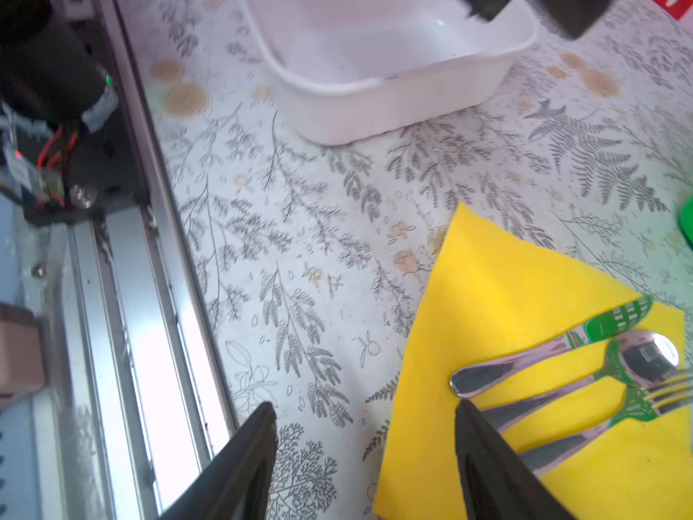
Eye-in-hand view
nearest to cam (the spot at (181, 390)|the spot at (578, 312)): the spot at (181, 390)
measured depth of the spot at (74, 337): 0.184 meters
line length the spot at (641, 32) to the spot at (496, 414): 0.538 meters
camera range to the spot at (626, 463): 0.175 meters
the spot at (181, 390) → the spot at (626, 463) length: 0.277 meters
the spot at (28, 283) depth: 0.192 meters
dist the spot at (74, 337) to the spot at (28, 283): 0.045 meters
